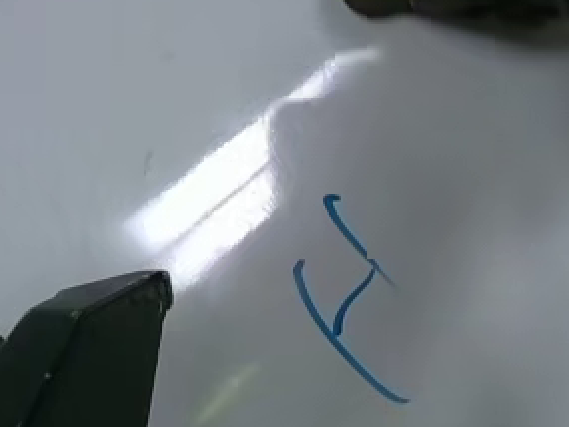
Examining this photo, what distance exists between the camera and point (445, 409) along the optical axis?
17.3 centimetres

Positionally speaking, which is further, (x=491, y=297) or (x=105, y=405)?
(x=491, y=297)

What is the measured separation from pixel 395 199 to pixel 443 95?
1.32 inches

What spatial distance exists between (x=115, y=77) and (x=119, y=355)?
0.096 meters

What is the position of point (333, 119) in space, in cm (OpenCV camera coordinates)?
(1.2, -2.2, 18.7)

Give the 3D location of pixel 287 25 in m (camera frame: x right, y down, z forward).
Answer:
(0.001, -0.045, 0.192)

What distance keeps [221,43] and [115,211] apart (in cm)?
5.0

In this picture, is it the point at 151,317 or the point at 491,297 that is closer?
the point at 151,317

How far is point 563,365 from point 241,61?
0.105 metres

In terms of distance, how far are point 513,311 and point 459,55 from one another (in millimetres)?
69

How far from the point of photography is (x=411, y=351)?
0.575 ft

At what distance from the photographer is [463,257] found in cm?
18.7

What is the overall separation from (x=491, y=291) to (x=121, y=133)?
92 mm

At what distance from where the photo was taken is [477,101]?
0.665 ft

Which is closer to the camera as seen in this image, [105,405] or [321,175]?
[105,405]

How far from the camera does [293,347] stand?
0.166 metres

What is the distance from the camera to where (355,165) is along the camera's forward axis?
18.5cm

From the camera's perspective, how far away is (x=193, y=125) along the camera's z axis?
0.566 ft

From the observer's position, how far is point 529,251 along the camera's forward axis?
0.634 feet

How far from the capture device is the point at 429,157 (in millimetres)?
193

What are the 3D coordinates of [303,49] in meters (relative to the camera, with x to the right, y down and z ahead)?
(0.005, -0.039, 0.191)
